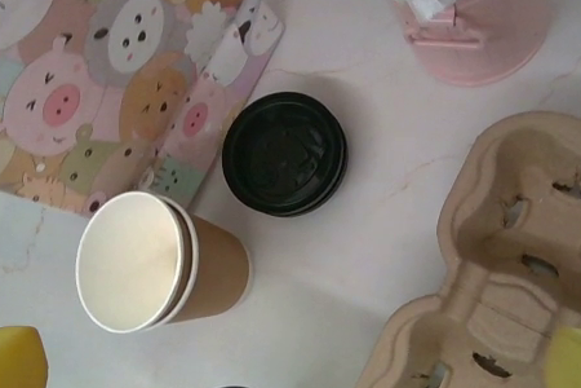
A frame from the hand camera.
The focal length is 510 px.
Compute the lateral displacement of the lid near 285,145 from the center of the fingertips. (in inches)
Answer:
left by 0.2 inches
How far ahead along the tool axis is the lid near 285,145 from the TCP in inches?
Answer:
11.0 inches
